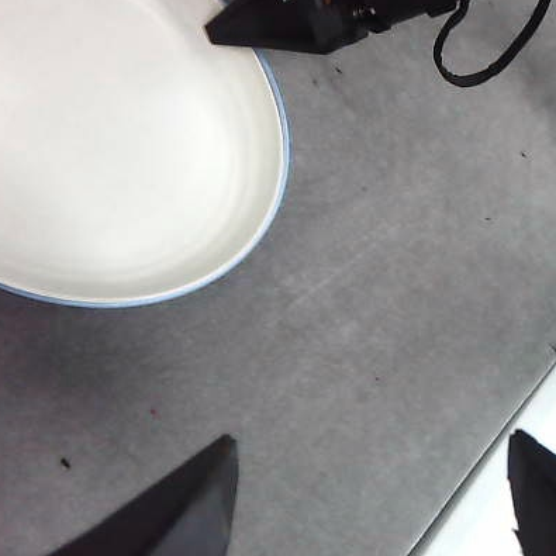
> How far is the white plate at (68,113) from me, looking through this camera (cm)? Roughly is fine. Digits only.
31
> The white plate at (68,113), left or right of the fingertips, and how much (cm)? Roughly is fine.
15 left
> How big a vertical shift, in the gripper frame, aims the gripper at the white plate at (68,113) (cm)? Roughly is fine.
5 up
